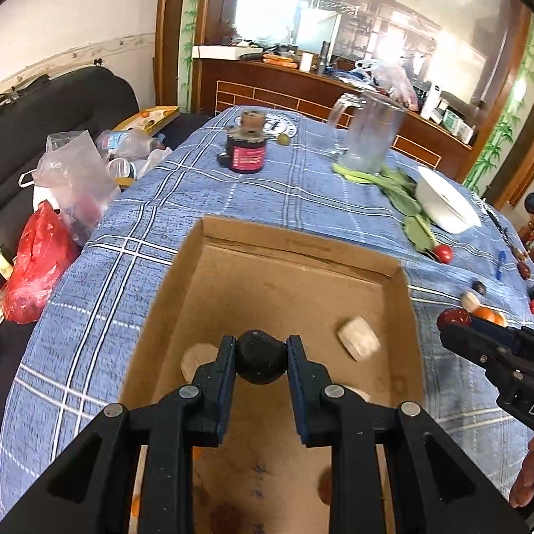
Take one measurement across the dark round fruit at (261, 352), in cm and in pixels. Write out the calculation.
Real size ≈ 2.7 cm
Edges: (261, 330), (261, 385)
Size in pixels = 385 - 330 = 55 px
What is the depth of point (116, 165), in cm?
65.7
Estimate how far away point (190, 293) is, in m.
0.216
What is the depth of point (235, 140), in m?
0.299
